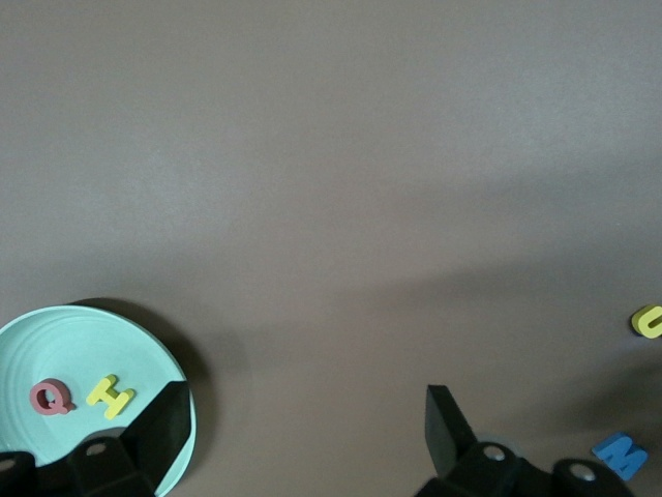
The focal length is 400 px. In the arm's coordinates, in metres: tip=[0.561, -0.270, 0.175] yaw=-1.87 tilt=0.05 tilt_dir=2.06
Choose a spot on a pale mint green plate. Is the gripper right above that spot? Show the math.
Pale mint green plate: at (77, 346)
Spot straight below the gripper: (330, 299)
Error right in the picture ≈ -0.228 m
Error up in the picture ≈ -0.041 m
Picture right, in the arm's axes = (cos(yaw), sin(yaw)) = (cos(-1.87), sin(-1.87)) = (-0.295, -0.956)
Picture up, in the arm's axes = (-sin(yaw), cos(yaw)) = (0.956, -0.295)
Move = error right × picture right + error up × picture up = -0.228 × (-0.295, -0.956) + (-0.041) × (0.956, -0.295) = (0.028, 0.230) m
Goal = tip + move = (0.561, -0.270) + (0.028, 0.230) = (0.589, -0.040) m
Distance to move = √(0.028² + 0.230²) = 0.232 m
Lined up (within 0.02 m)? 0.232 ≥ 0.02, so no
